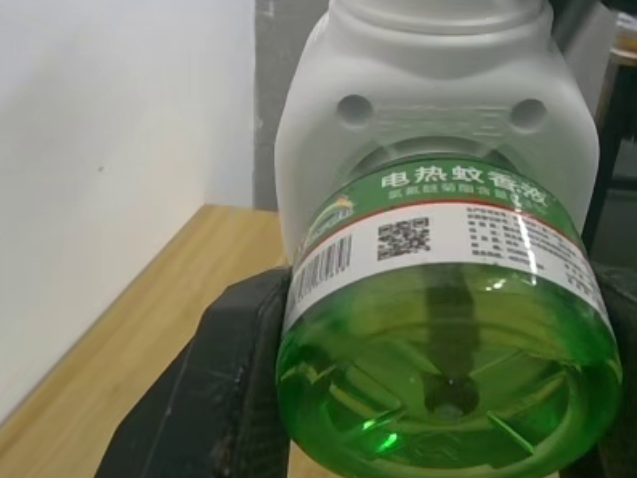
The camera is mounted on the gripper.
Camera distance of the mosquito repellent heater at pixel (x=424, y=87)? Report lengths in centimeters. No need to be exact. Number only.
9

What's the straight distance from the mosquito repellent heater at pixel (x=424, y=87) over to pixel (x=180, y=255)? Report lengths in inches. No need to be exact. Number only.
18

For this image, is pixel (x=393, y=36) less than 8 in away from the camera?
yes

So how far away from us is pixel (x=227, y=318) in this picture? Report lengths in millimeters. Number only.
76

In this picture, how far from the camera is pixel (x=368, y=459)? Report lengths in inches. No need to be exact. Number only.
3

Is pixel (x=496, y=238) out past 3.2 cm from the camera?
yes

